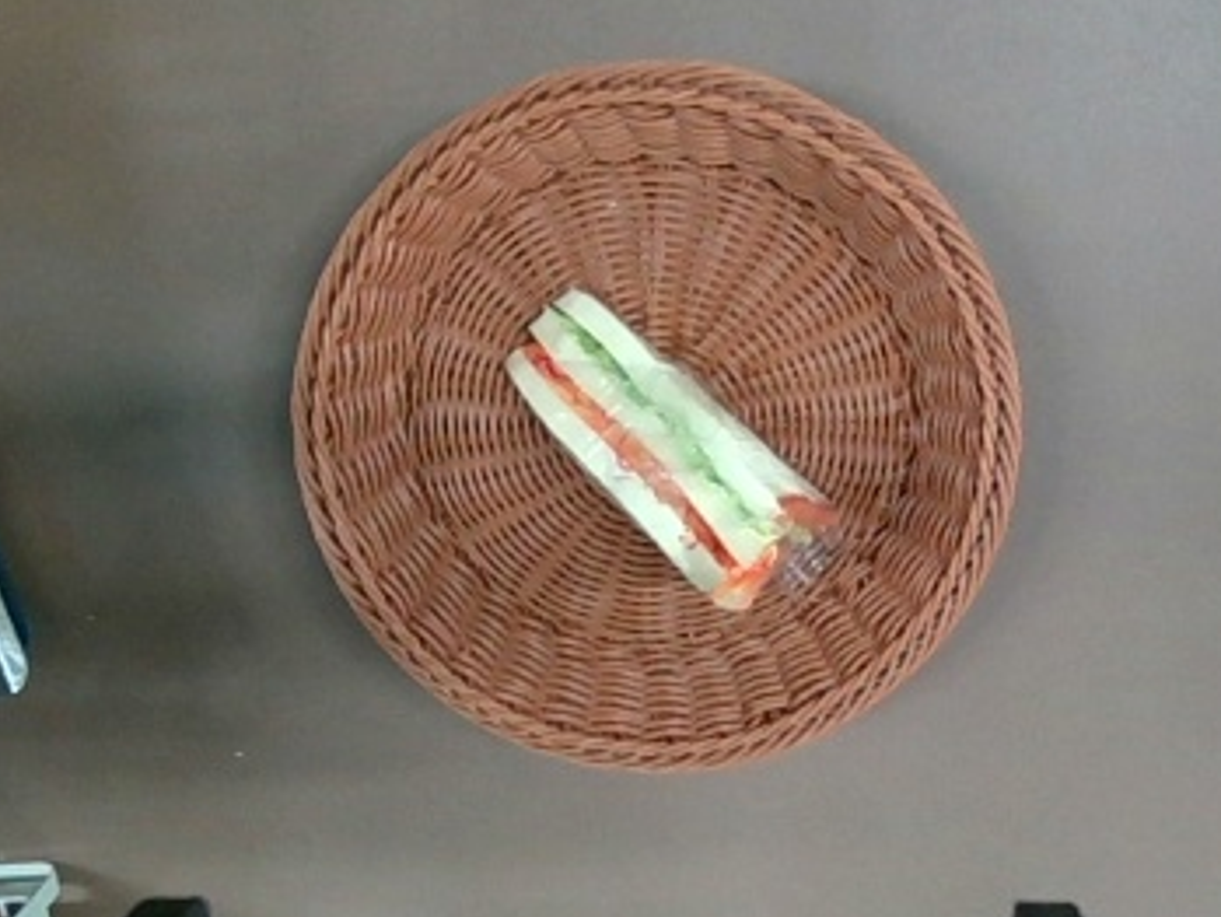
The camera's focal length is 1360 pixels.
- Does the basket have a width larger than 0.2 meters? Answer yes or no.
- Yes.
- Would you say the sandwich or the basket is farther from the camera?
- That would be the basket.
